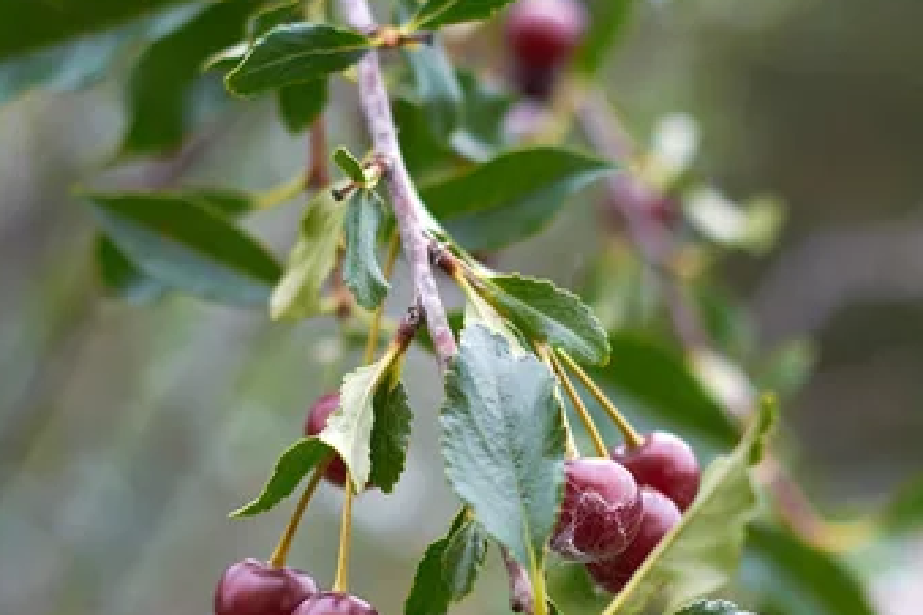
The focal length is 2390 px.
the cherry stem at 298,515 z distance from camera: 353 mm
